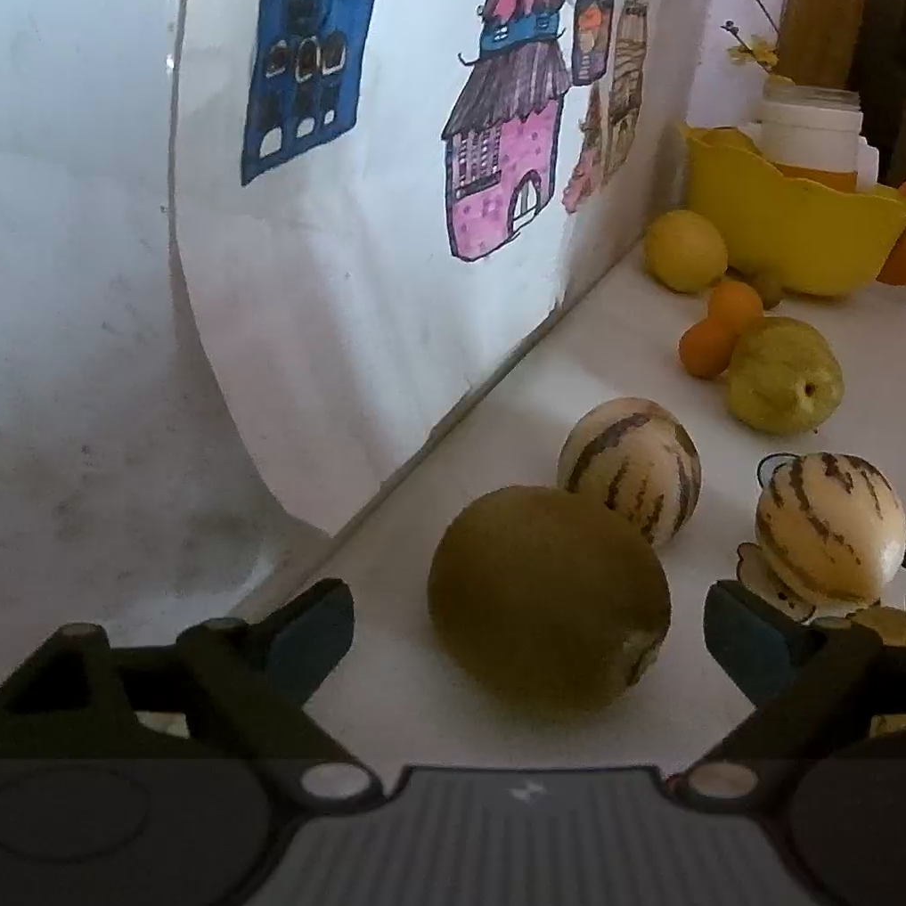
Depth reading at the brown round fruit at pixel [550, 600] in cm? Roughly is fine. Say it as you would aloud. Fourteen centimetres.
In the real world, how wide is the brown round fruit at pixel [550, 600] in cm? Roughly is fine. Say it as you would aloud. Six centimetres.
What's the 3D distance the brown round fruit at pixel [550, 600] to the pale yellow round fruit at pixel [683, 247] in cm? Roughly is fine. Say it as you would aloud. Thirty-three centimetres.
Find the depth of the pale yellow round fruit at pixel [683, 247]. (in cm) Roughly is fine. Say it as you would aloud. Forty-two centimetres.
